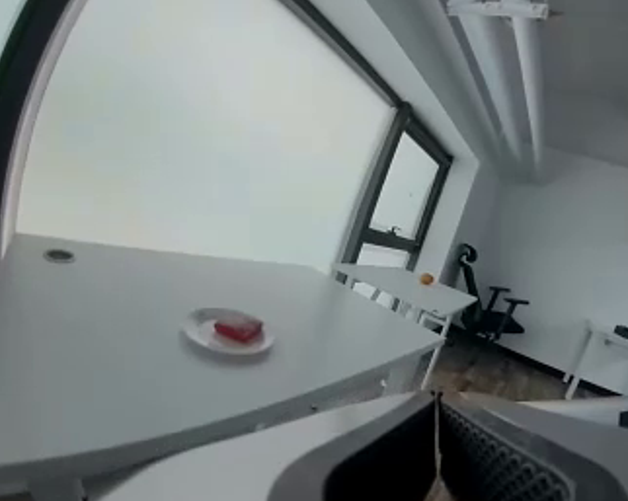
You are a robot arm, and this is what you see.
What is the distance between the camera and the surface at (359, 225)? No need to be exact.
1.7 m
In three-dimensional space, how far apart are the surface at (591, 312) and the surface at (451, 135)? No need to be exact.
2.3 m
Based on this photo, what's the distance between the surface at (527, 250) and the surface at (359, 225)? No need to be exact.
2.0 m
How far does the surface at (439, 114) lie from the point of view of this shot? No need to be exact.
1.5 m
Of the surface at (527, 250) and the surface at (451, 135), which lies nearer to the camera?
The surface at (451, 135)
Identify the one closer to the camera: the surface at (539, 299) or the surface at (279, 418).
The surface at (279, 418)
Find the distance between the surface at (591, 312) and the camera. No need to be exact.
2.0 m
